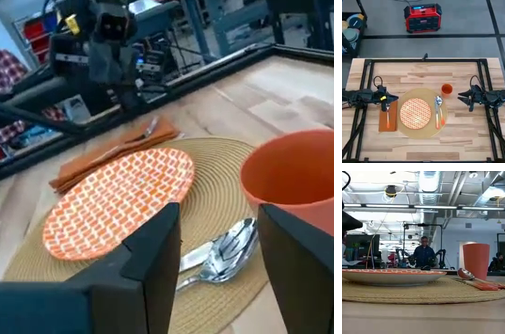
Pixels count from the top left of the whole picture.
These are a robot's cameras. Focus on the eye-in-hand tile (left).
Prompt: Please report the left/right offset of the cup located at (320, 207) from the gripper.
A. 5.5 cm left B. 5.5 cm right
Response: B

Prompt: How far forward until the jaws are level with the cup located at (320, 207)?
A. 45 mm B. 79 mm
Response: A

